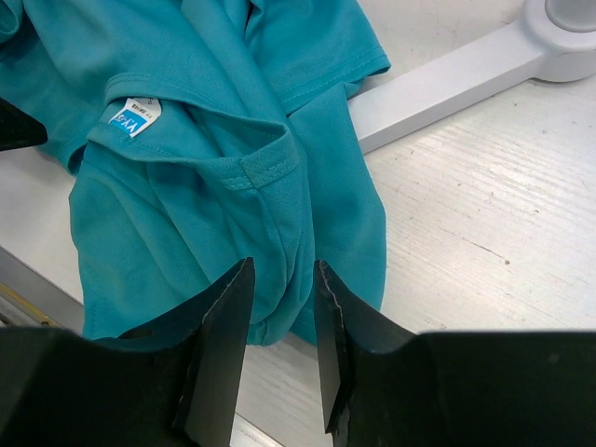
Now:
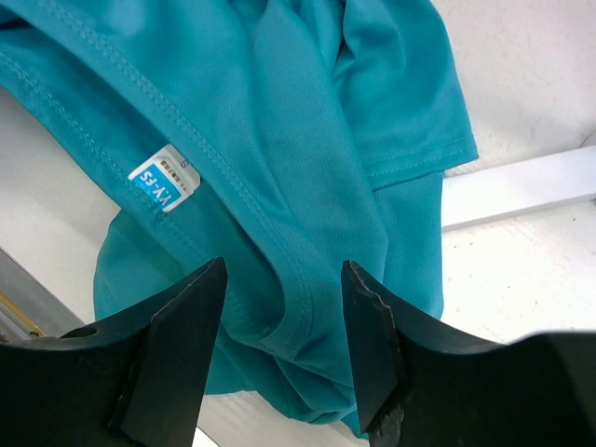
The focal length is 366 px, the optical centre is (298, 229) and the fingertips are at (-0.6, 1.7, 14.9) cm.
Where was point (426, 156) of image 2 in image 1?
[336, 74]
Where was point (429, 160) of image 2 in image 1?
[339, 76]
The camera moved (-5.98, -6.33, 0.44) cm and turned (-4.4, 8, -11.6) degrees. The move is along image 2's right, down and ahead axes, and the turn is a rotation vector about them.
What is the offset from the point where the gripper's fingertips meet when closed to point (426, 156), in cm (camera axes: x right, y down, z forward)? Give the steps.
Match in image 1: (336, 74)
Lens distortion: small
With the camera's turn undone = (336, 74) rotated by (4.4, -8, 11.6) degrees = (320, 48)
Parallax in y = 48 - 156 = -108 px
Pixels from centre = 48 - 229 = -181 px
Depth = (focal length * move down - pixels from centre * move ahead) / parallax = (366 * (-6.33) - (-181) * 0.44) / (-108) = (-2316.78 - (-79.64)) / (-108) = -2237.14 / (-108) = 20.7 cm
Right of the camera = (x - centre x) * depth / focal length = (426 - 298) * 20.7 / 366 = 7.2 cm
Down from the camera = (y - centre y) * depth / focal length = (156 - 229) * 20.7 / 366 = -4.1 cm
Offset = (right, down, depth) - fingertips = (7.2, -4.1, 20.7) - (-0.6, 1.7, 14.9) = (7.8, -5.8, 5.8) cm
Between the fingers? no
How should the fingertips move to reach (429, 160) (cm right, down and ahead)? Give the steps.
Match in image 1: (339, 76)
Lens distortion: small
With the camera's turn undone = (339, 76) rotated by (4.4, -8, 11.6) degrees = (322, 51)
Parallax in y = 51 - 160 = -109 px
Pixels from centre = 51 - 229 = -178 px
Depth = (focal length * move down - pixels from centre * move ahead) / parallax = (366 * (-6.33) - (-178) * 0.44) / (-109) = (-2316.78 - (-78.32)) / (-109) = -2238.46 / (-109) = 20.5 cm
Right of the camera = (x - centre x) * depth / focal length = (429 - 298) * 20.5 / 366 = 7.3 cm
Down from the camera = (y - centre y) * depth / focal length = (160 - 229) * 20.5 / 366 = -3.9 cm
Offset = (right, down, depth) - fingertips = (7.3, -3.9, 20.5) - (-0.6, 1.7, 14.9) = (7.9, -5.6, 5.6) cm
Between the fingers? no
